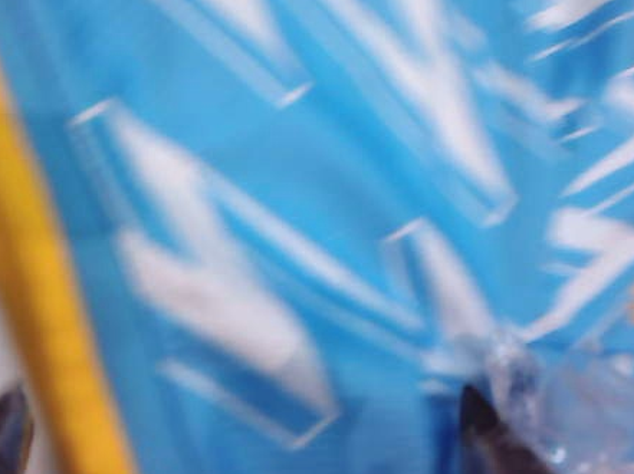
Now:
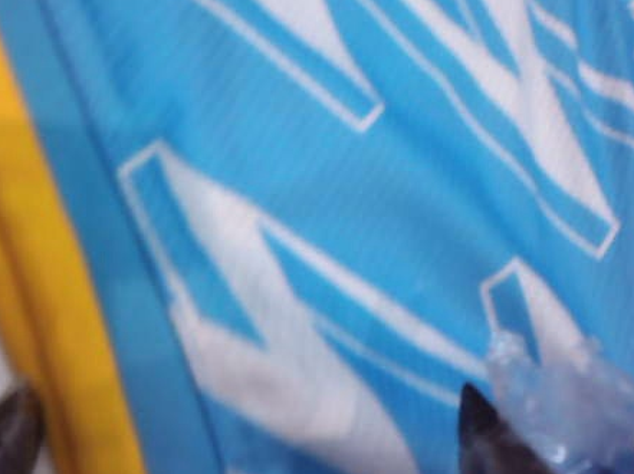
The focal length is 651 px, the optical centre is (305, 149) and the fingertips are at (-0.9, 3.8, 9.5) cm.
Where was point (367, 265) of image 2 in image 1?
[288, 212]
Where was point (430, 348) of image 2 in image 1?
[341, 282]
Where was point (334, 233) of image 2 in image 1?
[259, 185]
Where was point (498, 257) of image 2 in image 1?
[400, 218]
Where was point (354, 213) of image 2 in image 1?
[276, 170]
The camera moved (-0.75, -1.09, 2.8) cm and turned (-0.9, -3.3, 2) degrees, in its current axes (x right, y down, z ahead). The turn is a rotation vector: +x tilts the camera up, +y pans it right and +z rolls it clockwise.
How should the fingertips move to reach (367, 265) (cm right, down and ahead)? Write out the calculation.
In image 1: (288, 212)
Lens distortion: small
With the camera's turn undone = (288, 212) rotated by (0.9, 3.3, -2) degrees = (328, 202)
Disparity in y = 202 - 265 = -63 px
Pixels from centre = 202 - 149 = 53 px
Depth = (focal length * move down - pixels from centre * move ahead) / disparity = (651 * (-1.09) - 53 * 2.8) / (-63) = (-709.59 - 148.4) / (-63) = -857.99 / (-63) = 13.6 cm
Right of the camera = (x - centre x) * depth / focal length = (367 - 305) * 13.6 / 651 = 1.3 cm
Down from the camera = (y - centre y) * depth / focal length = (265 - 149) * 13.6 / 651 = 2.4 cm
Offset = (right, down, depth) - fingertips = (1.3, 2.4, 13.6) - (-0.9, 3.8, 9.5) = (2.2, -1.4, 4.1) cm
Between the fingers? no
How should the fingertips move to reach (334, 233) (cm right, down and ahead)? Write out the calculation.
In image 1: (259, 185)
Lens distortion: small
With the camera's turn undone = (259, 185) rotated by (0.9, 3.3, -2) degrees = (298, 176)
Disparity in y = 176 - 233 = -57 px
Pixels from centre = 176 - 149 = 27 px
Depth = (focal length * move down - pixels from centre * move ahead) / disparity = (651 * (-1.09) - 27 * 2.8) / (-57) = (-709.59 - 75.6) / (-57) = -785.19 / (-57) = 13.8 cm
Right of the camera = (x - centre x) * depth / focal length = (334 - 305) * 13.8 / 651 = 0.6 cm
Down from the camera = (y - centre y) * depth / focal length = (233 - 149) * 13.8 / 651 = 1.8 cm
Offset = (right, down, depth) - fingertips = (0.6, 1.8, 13.8) - (-0.9, 3.8, 9.5) = (1.5, -2.0, 4.3) cm
Between the fingers? no
